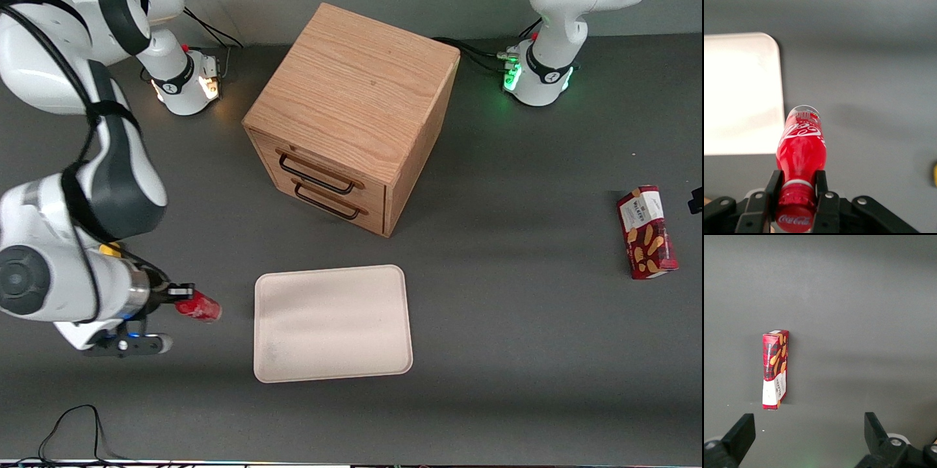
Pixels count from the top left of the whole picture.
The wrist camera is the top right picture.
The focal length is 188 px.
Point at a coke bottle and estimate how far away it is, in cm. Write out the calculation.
Location: (801, 145)
Edge pixels: (778, 169), (823, 169)
Apparent size = 823 - 778 = 45 px
True size ≈ 3.8 cm
Distance = focal length · true size / apparent size = 188 · 3.8 / 45 = 15.9 cm
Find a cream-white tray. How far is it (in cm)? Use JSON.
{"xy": [714, 92], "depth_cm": 41.2}
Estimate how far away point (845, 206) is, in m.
0.10
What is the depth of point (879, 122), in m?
0.43
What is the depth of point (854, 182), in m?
0.48
